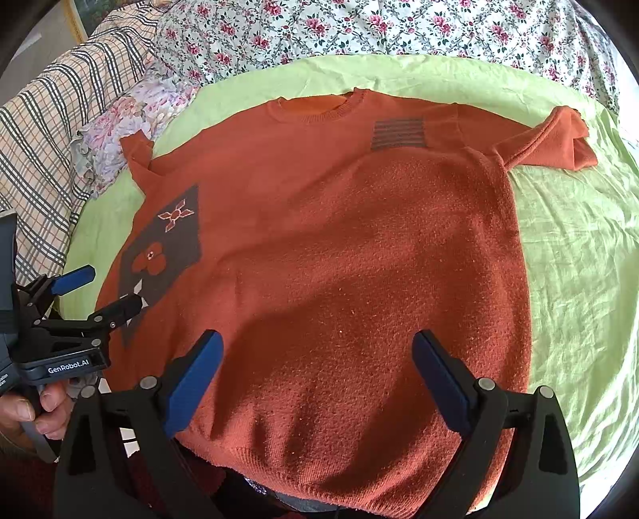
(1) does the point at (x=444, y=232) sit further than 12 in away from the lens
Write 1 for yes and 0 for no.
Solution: 0
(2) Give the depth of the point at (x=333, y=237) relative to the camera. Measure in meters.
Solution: 0.206 m
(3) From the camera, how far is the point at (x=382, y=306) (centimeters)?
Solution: 15.6 cm
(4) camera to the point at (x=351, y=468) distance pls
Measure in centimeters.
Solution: 10.5 cm
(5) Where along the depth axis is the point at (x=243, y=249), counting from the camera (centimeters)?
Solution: 22.9 cm
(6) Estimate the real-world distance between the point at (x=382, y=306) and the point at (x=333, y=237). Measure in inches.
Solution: 3.0 in
